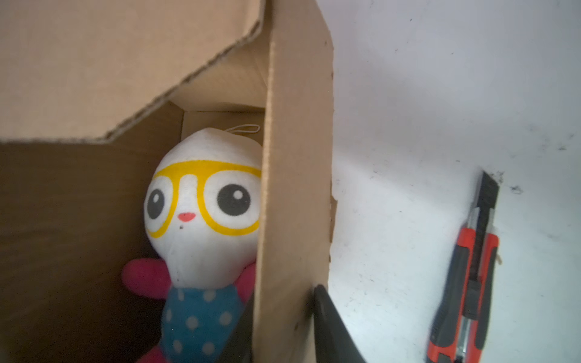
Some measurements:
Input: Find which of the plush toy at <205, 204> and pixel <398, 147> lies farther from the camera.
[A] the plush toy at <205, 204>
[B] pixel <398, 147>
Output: [B] pixel <398, 147>
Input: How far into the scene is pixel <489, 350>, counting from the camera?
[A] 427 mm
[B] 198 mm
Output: [B] 198 mm
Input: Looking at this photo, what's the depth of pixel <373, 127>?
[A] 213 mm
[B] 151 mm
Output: [A] 213 mm
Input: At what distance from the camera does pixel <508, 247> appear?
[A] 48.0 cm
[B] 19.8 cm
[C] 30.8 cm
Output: [B] 19.8 cm
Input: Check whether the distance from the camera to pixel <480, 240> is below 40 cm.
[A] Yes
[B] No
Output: [A] Yes
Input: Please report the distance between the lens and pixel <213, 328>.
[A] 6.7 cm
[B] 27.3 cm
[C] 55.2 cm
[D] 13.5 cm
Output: [D] 13.5 cm
